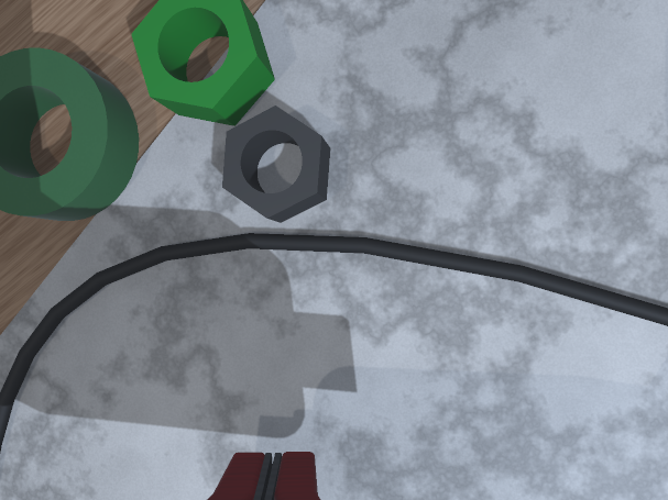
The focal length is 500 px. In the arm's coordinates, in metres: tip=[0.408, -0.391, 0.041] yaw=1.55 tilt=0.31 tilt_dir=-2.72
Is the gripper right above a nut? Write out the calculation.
Nut: at (254, 147)
Where the gripper would land: (295, 439)
Offset right in the picture ~ -0.011 m
Offset up in the picture ~ 0.103 m
Picture right, in the arm's axes = (cos(yaw), sin(yaw)) = (cos(1.55), sin(1.55)) = (0.021, 1.000)
Picture up, in the arm's axes = (-sin(yaw), cos(yaw)) = (-1.000, 0.021)
Move = offset right * picture right + offset up * picture up = -0.011 * (0.021, 1.000) + 0.103 * (-1.000, 0.021) = (-0.103, -0.009) m
Target = tip + move = (0.408, -0.391) + (-0.103, -0.009) = (0.305, -0.400) m
Distance to move = sqrt((-0.103)**2 + (-0.009)**2) = 0.103 m
Lined up (within 0.02 m)? 0.103 >= 0.02, so no
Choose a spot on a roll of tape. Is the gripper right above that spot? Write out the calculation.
Roll of tape: at (91, 146)
Where the gripper would land: (295, 439)
Offset right in the picture ~ -0.065 m
Offset up in the picture ~ 0.103 m
Picture right, in the arm's axes = (cos(yaw), sin(yaw)) = (cos(1.55), sin(1.55)) = (0.021, 1.000)
Picture up, in the arm's axes = (-sin(yaw), cos(yaw)) = (-1.000, 0.021)
Move = offset right * picture right + offset up * picture up = -0.065 * (0.021, 1.000) + 0.103 * (-1.000, 0.021) = (-0.104, -0.063) m
Target = tip + move = (0.408, -0.391) + (-0.104, -0.063) = (0.304, -0.454) m
Distance to move = sqrt((-0.104)**2 + (-0.063)**2) = 0.122 m
Lined up (within 0.02 m)? 0.122 >= 0.02, so no
